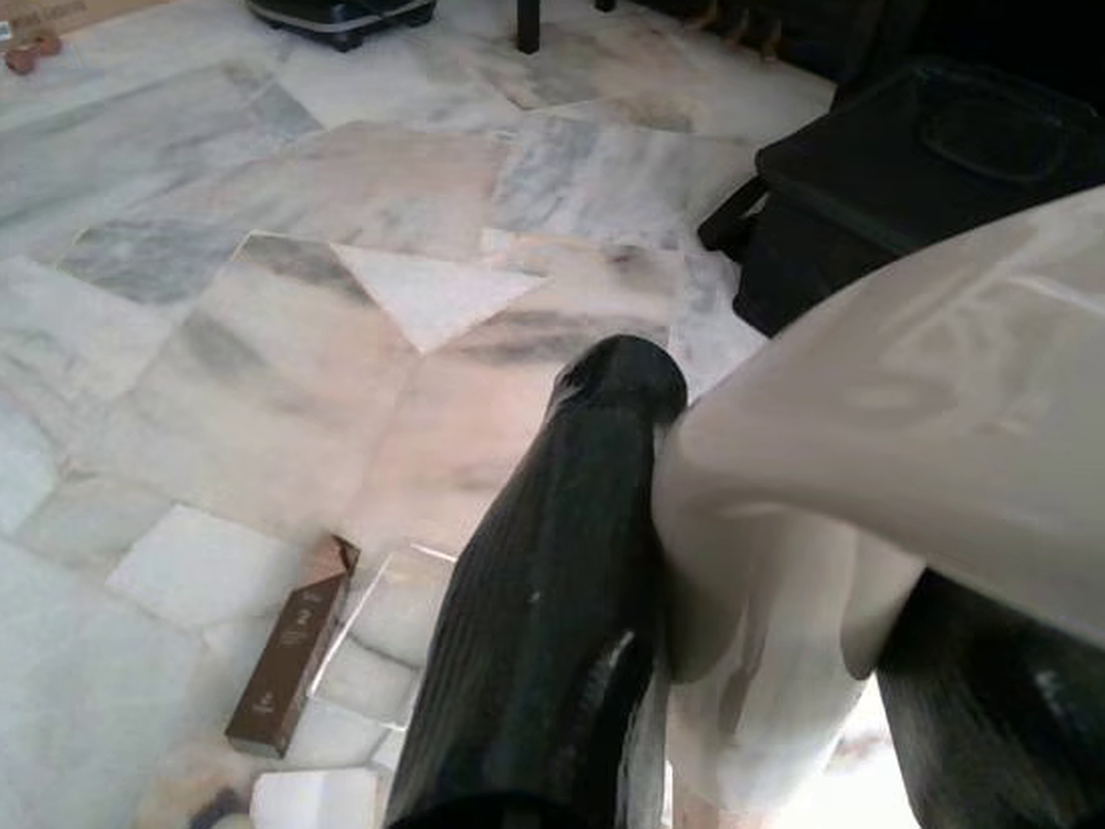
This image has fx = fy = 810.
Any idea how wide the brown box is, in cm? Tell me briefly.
The brown box: about 5.4 cm.
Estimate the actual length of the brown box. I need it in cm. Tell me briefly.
I'd put the brown box at 20.3 cm.
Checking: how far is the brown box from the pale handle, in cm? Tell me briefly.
About 78.2 cm apart.
